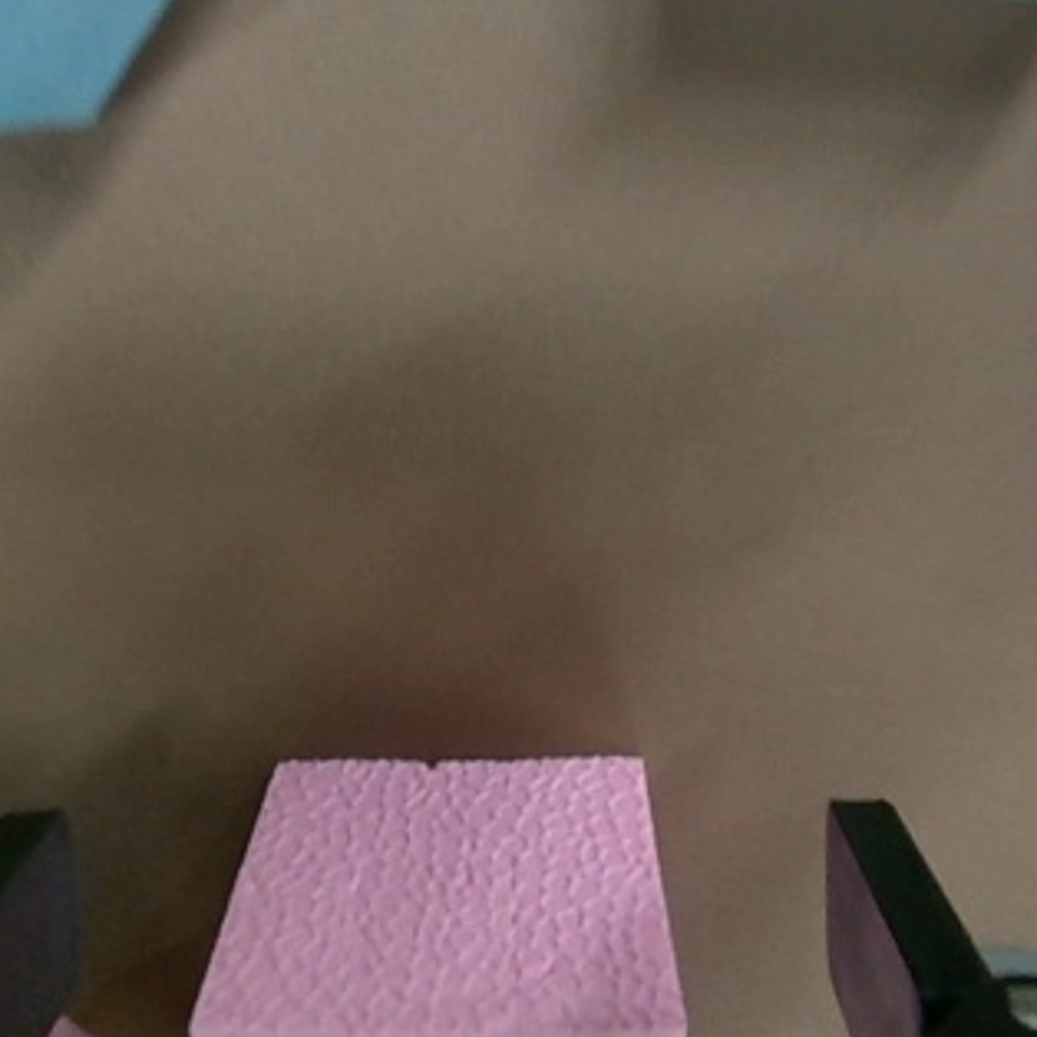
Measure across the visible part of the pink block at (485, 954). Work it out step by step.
Physical size ≈ 6.0 cm
Edge pixels: (216, 954), (672, 954)
Apparent size = 672 - 216 = 456 px
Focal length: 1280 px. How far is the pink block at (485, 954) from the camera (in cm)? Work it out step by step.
Depth = focal length · physical size / apparent size = 1280 · 6.0 / 456 = 16.8 cm
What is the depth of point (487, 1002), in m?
0.16
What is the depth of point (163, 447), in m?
0.20
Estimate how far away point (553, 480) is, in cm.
19.9
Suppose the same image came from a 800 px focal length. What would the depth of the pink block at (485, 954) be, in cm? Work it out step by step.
Depth = focal length · physical size / apparent size = 800 · 6.0 / 456 = 10.5 cm
